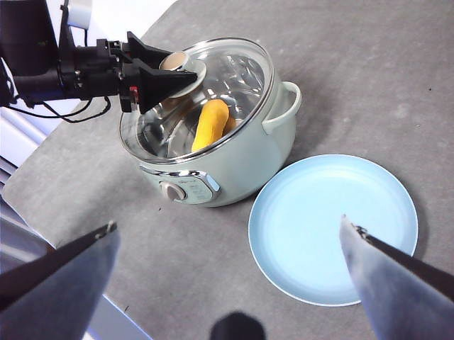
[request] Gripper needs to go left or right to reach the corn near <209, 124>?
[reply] left
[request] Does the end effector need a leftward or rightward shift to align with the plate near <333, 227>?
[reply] right
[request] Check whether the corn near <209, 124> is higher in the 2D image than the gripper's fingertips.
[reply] yes
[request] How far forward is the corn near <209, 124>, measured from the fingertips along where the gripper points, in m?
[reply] 0.364 meters
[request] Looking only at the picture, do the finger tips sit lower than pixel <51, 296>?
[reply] no
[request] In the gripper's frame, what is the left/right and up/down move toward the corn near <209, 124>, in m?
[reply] 0.034 meters left, then 0.040 meters down
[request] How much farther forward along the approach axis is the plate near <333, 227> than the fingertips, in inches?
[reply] 9.3 inches
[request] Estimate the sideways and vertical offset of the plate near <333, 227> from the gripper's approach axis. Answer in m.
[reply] 0.129 meters right, then 0.144 meters down
